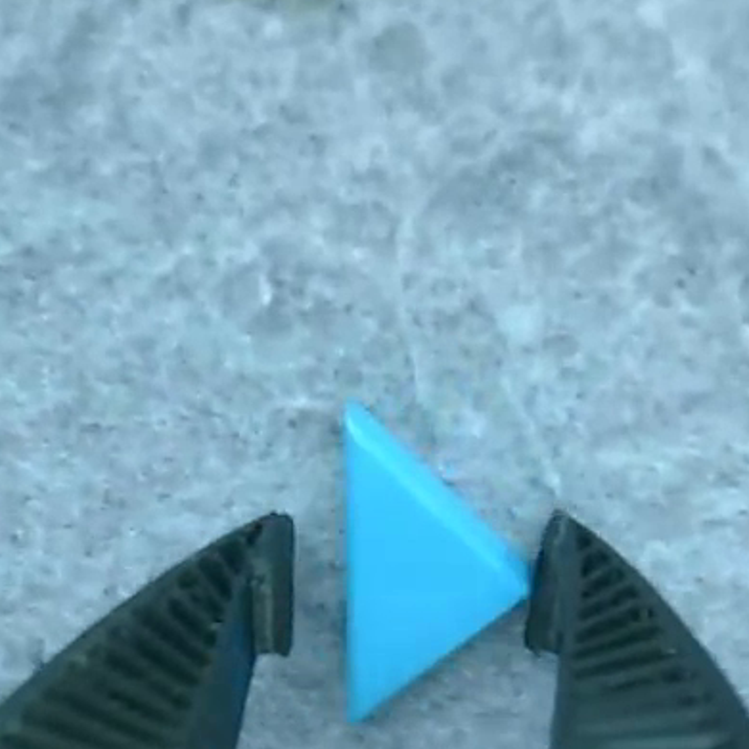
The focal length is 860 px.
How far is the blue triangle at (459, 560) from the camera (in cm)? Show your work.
Real size ≈ 2.4 cm
Opposite edges: (347, 562), (525, 559)
Apparent size = √((525 − 347)² + (562 − 559)²) = 178 px
Depth = focal length × real size / apparent size = 860 × 2.4 / 178 = 11.6 cm
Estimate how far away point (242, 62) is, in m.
0.10
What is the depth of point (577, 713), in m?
0.09
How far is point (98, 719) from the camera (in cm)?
8.6
